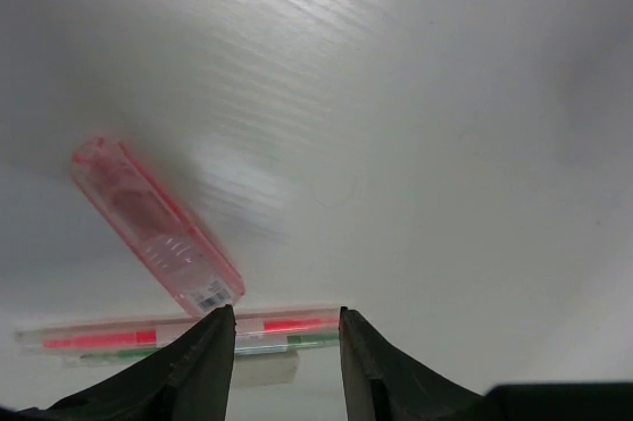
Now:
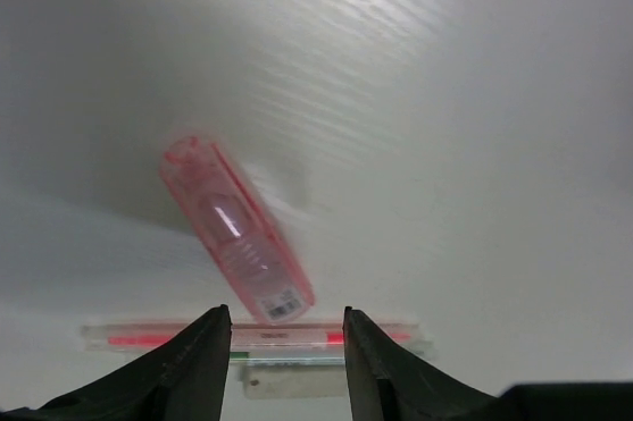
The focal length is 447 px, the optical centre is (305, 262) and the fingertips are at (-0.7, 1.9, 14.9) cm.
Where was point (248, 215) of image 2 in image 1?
[165, 210]
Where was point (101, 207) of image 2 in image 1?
[15, 210]
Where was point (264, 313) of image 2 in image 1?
[195, 305]
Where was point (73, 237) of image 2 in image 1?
out of view
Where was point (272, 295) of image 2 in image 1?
[200, 287]
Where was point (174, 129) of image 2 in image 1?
[80, 131]
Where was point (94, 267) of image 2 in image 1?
[18, 270]
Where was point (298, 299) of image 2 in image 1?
[226, 289]
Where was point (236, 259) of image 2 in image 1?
[159, 254]
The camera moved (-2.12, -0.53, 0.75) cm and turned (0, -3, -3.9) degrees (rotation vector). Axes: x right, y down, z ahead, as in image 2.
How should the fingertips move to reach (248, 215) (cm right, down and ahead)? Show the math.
Same point in image 1: (165, 210)
Lens distortion: small
With the camera's turn undone = (165, 210) rotated by (0, 3, 3.9) degrees = (194, 202)
Shift in x = 194 - 248 = -54 px
Pixels from centre = 194 - 305 = -111 px
Depth = (focal length * move right - pixels from centre * move ahead) / shift = (447 * (-2.12) - (-111) * 0.75) / (-54) = (-947.64 - (-83.25)) / (-54) = -864.39 / (-54) = 16.0 cm
Right of the camera = (x - centre x) * depth / focal length = (248 - 305) * 16.0 / 447 = -2.0 cm
Down from the camera = (y - centre y) * depth / focal length = (215 - 262) * 16.0 / 447 = -1.7 cm
Offset = (right, down, depth) - fingertips = (-2.0, -1.7, 16.0) - (-0.7, 1.9, 14.9) = (-1.3, -3.6, 1.1) cm
Between the fingers? no
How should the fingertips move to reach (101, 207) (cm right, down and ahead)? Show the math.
Same point in image 1: (15, 210)
Lens distortion: small
With the camera's turn undone = (15, 210) rotated by (0, 3, 3.9) degrees = (51, 193)
Shift in x = 51 - 101 = -50 px
Pixels from centre = 51 - 305 = -254 px
Depth = (focal length * move right - pixels from centre * move ahead) / shift = (447 * (-2.12) - (-254) * 0.75) / (-50) = (-947.64 - (-190.5)) / (-50) = -757.14 / (-50) = 15.1 cm
Right of the camera = (x - centre x) * depth / focal length = (101 - 305) * 15.1 / 447 = -6.9 cm
Down from the camera = (y - centre y) * depth / focal length = (207 - 262) * 15.1 / 447 = -1.9 cm
Offset = (right, down, depth) - fingertips = (-6.9, -1.9, 15.1) - (-0.7, 1.9, 14.9) = (-6.2, -3.8, 0.2) cm
Between the fingers? no
